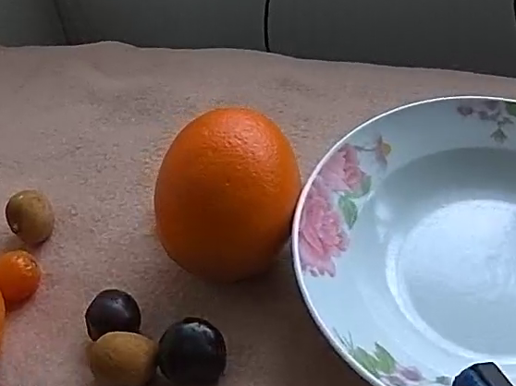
- What's the grasp width for the big orange near 230,171 in centimeters? Number only.
= 5.9
- For this image, determine the depth of the big orange near 230,171. Answer in centimeters. Number only.
= 22.7
- Could you estimate how far the plate is from the camera in centimeters? Number only.
= 24.7
